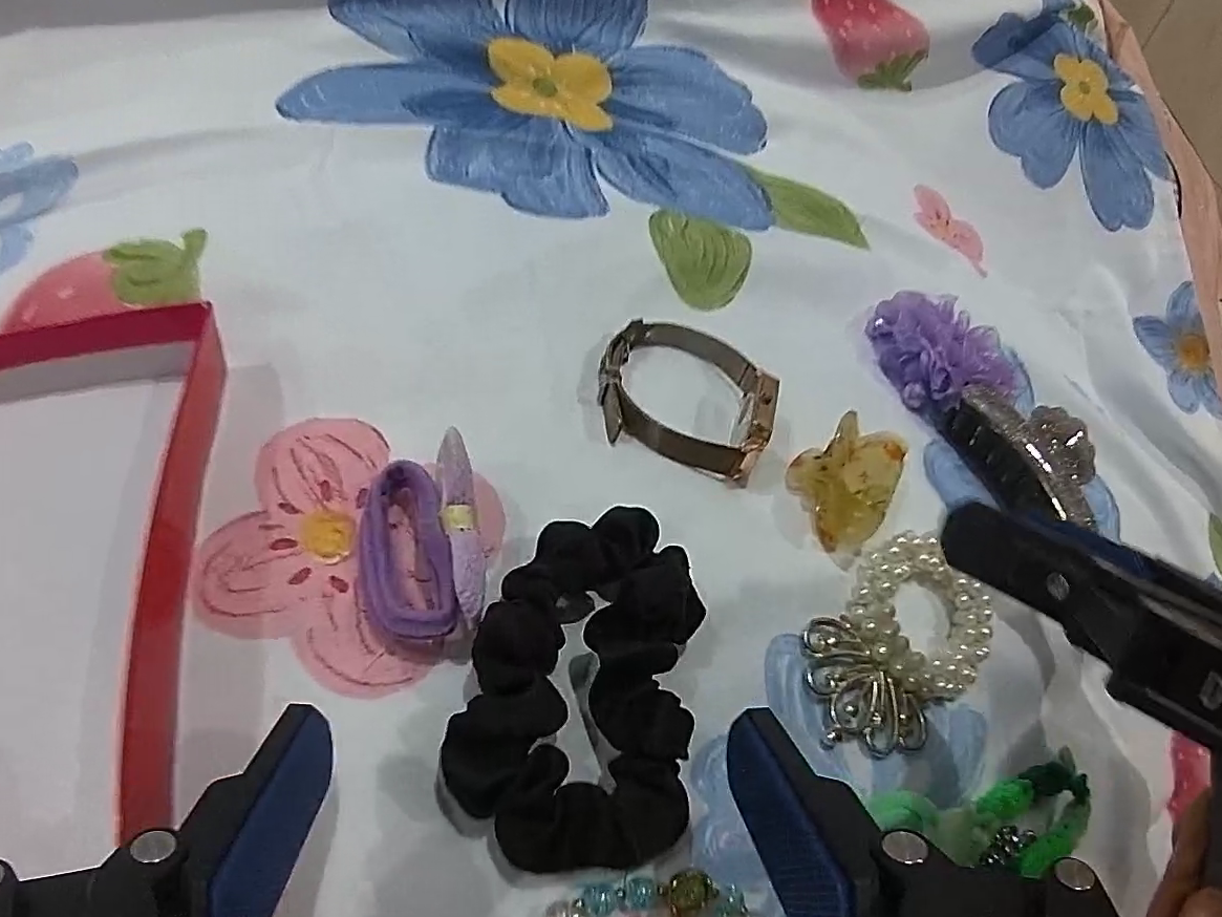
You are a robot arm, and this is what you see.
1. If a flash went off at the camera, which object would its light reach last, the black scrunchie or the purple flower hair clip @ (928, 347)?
the purple flower hair clip
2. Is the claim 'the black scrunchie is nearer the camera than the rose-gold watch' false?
no
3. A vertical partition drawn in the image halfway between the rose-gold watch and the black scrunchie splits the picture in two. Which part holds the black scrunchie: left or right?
left
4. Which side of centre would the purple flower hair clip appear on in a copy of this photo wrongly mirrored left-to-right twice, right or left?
right
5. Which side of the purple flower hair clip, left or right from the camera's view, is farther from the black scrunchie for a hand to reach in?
right
